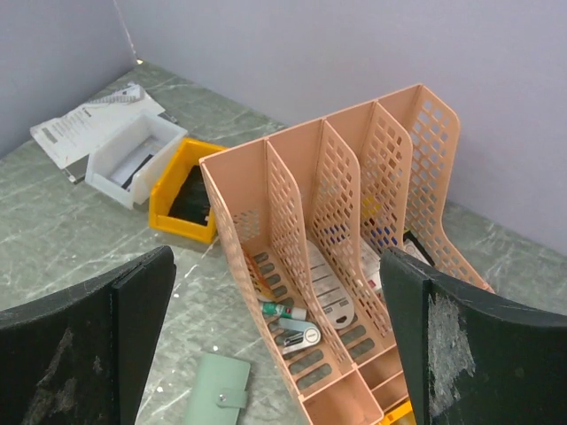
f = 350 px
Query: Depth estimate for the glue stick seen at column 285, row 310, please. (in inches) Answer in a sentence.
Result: It's about 21.8 inches away.
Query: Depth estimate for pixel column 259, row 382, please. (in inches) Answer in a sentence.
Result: It's about 20.3 inches away.
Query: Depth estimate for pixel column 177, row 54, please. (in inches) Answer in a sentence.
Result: It's about 33.6 inches away.
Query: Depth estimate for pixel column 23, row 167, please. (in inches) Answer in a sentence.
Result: It's about 28.4 inches away.
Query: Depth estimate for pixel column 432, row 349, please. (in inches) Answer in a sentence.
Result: It's about 3.8 inches away.
